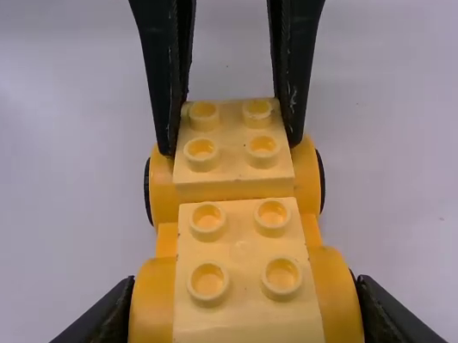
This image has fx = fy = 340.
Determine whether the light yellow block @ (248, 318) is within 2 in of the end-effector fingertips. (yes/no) yes
